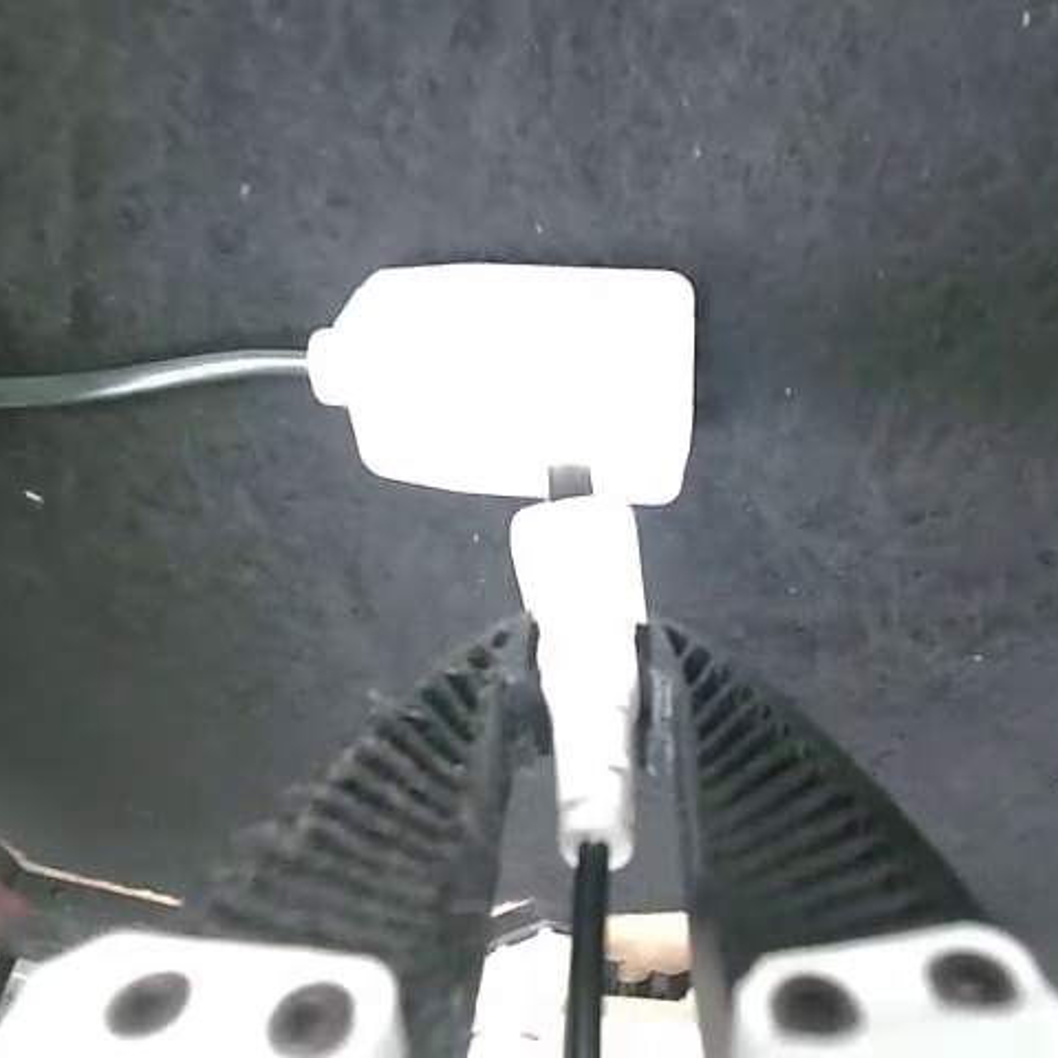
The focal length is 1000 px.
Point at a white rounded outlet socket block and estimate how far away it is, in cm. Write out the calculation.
Position in the image: (481, 375)
Edges: (310, 374), (694, 388)
Size in pixels = sqrt((694 - 310)^2 + (388 - 374)^2) = 384 px
Actual size ≈ 5.5 cm
Distance = focal length * actual size / size in pixels = 1000 * 5.5 / 384 = 14.3 cm
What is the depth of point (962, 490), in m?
0.167
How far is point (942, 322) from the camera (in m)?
0.149
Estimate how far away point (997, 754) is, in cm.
20.8
